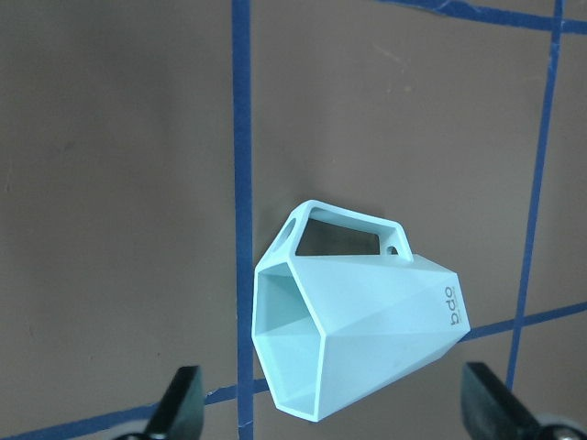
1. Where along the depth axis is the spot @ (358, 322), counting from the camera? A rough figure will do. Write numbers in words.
Eight inches.
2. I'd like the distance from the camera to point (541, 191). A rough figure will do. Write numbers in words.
Fourteen inches.
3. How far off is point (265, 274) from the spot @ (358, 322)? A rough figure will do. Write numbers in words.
Three inches.
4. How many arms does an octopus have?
An octopus has eight arms.
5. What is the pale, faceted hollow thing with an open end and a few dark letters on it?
It looks like a light blue-white plastic scoop or holder with an angular shape.
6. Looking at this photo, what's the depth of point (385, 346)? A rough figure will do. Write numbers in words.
Eight inches.
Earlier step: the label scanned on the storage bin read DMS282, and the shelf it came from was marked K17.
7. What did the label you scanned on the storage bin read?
DMS282
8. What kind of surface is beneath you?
It is a flat brownish-grey surface marked with blue lines.
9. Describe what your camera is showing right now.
A pale, angular, hollow plastic object lies on a brownish-grey surface crossed by blue lines, with dark gripper tips at the bottom edge.
